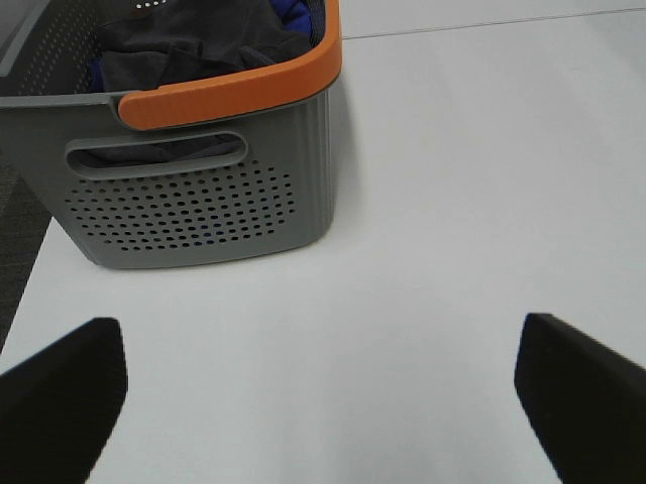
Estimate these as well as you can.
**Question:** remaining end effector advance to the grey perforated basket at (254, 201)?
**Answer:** That'd be 26.5 cm.

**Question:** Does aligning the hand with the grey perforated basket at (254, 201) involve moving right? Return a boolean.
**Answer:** false

